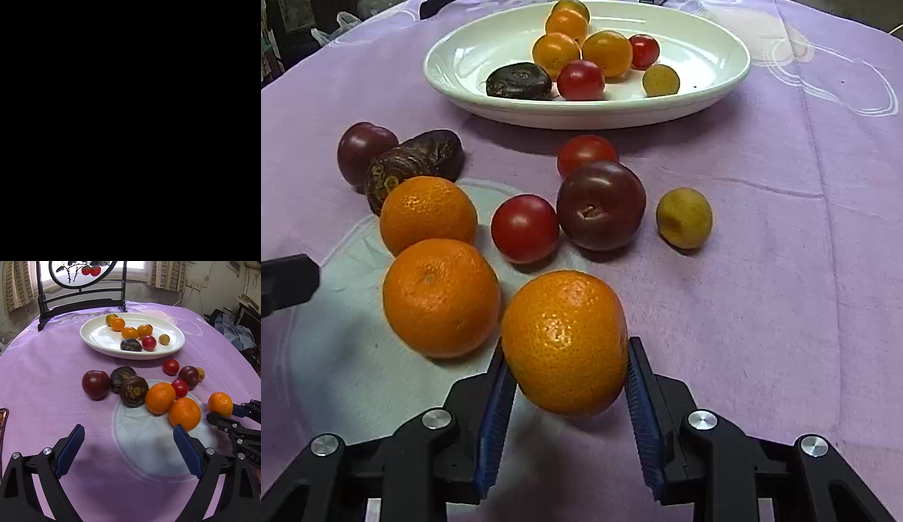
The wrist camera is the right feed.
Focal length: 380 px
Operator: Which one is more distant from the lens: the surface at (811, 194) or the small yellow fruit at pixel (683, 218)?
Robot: Farther: the surface at (811, 194)
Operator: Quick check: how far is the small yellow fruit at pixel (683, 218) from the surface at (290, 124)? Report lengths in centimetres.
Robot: I get 38.1 cm.
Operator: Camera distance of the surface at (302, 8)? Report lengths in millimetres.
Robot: Close to 1019 mm.
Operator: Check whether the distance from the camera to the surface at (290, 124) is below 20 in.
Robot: yes
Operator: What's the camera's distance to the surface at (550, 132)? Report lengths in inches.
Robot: It's roughly 9.0 in from the lens.
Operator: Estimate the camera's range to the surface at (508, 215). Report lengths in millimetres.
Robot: The depth is 158 mm.
